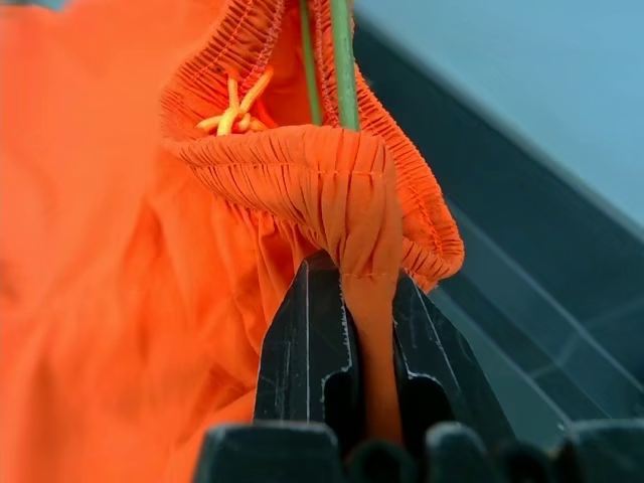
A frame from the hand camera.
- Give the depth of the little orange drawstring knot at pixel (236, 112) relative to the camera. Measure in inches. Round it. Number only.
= 5
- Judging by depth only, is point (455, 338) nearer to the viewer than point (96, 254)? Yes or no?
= Yes.
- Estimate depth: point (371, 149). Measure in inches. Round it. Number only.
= 3
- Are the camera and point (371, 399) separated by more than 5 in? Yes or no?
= No.
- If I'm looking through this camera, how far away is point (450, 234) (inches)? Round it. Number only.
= 5
